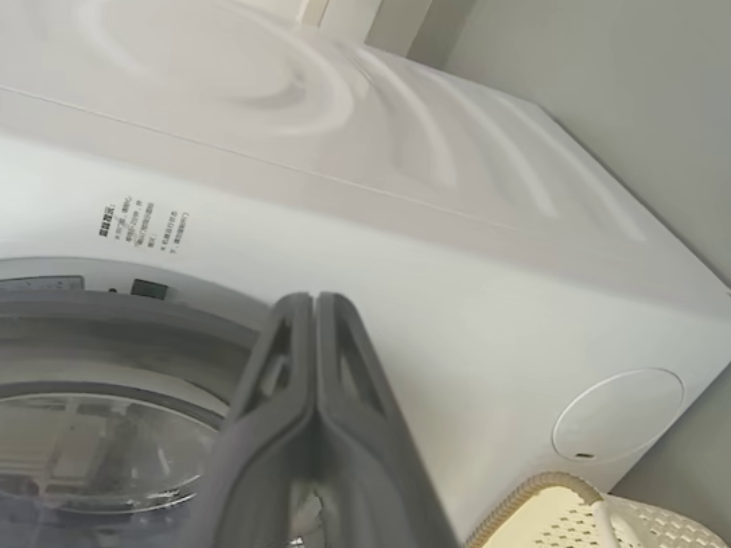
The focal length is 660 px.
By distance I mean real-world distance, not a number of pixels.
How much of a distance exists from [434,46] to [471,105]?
419 mm

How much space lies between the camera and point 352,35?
1323mm

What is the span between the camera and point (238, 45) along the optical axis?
2.007 ft

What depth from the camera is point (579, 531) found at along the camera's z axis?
1.888 ft

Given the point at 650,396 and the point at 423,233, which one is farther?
the point at 650,396

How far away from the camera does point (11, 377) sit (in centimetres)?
37.5

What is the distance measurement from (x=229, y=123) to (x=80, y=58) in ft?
0.37

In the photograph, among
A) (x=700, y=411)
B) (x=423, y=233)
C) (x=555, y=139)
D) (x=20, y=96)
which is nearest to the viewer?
(x=20, y=96)

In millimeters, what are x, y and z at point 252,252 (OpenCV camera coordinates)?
(-70, -13, 394)

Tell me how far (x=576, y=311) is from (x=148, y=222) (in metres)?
0.29

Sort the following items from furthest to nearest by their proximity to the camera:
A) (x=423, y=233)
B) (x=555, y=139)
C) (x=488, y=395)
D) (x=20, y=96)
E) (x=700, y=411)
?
(x=555, y=139), (x=700, y=411), (x=488, y=395), (x=423, y=233), (x=20, y=96)

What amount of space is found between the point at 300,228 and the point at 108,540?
13.37 inches

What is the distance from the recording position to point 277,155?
1.425ft

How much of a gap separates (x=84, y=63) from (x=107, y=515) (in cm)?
35.1

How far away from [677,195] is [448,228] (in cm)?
32.3

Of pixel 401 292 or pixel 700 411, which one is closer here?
pixel 401 292

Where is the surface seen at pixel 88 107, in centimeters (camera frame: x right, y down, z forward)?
(-16.8, -10.1, 37.9)

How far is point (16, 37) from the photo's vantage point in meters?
0.42

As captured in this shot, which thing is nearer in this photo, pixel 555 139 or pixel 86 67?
pixel 86 67

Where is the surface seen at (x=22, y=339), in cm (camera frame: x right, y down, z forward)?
(-19.1, 3.7, 34.7)

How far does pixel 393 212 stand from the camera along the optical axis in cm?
43.5

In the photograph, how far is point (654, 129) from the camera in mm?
702

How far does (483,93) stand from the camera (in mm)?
870
